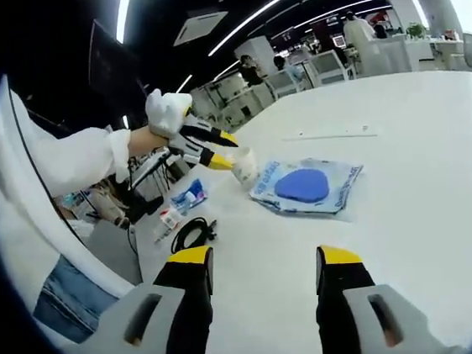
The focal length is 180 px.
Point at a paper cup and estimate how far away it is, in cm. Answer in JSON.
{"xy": [246, 173], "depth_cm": 38.8}
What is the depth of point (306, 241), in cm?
23.0
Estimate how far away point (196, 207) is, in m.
0.48
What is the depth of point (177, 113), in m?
0.26
